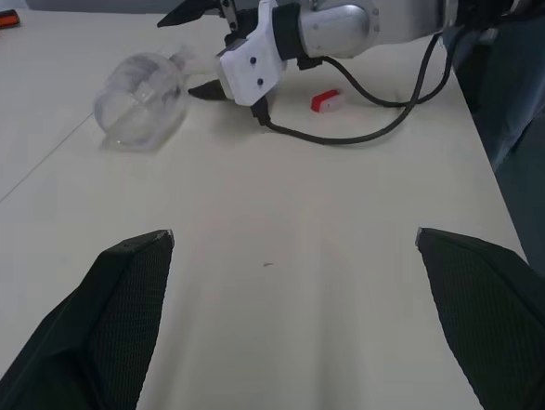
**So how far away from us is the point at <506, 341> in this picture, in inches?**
Its depth is about 2.6 inches.

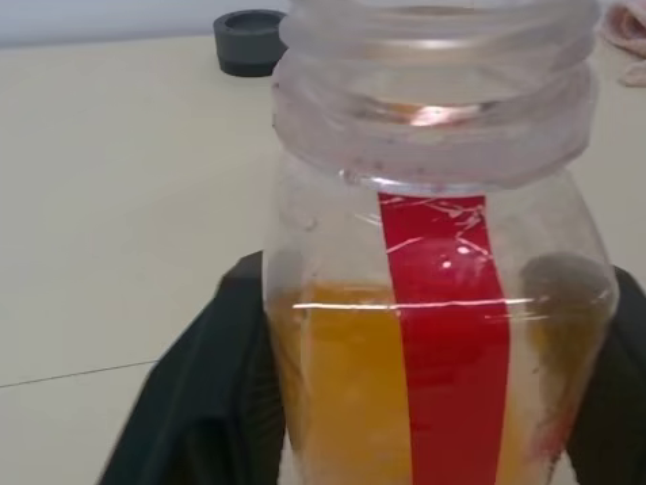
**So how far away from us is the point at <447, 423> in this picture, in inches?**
Its depth is about 2.5 inches.

